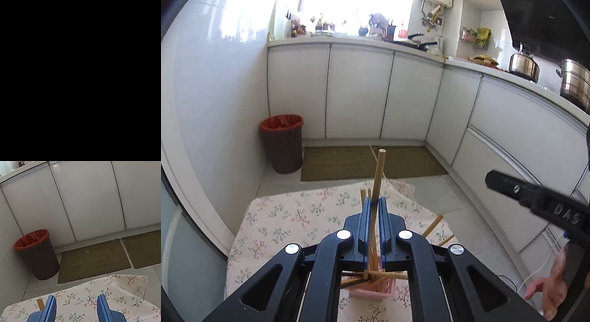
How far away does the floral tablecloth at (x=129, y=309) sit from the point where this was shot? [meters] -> approx. 0.404 m
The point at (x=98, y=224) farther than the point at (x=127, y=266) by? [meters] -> approx. 0.217 m
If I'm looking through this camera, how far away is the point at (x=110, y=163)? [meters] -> approx. 0.934 m
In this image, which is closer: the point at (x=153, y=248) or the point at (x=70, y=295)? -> the point at (x=70, y=295)
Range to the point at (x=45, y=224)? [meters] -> approx. 1.166 m
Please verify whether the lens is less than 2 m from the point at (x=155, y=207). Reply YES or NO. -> YES
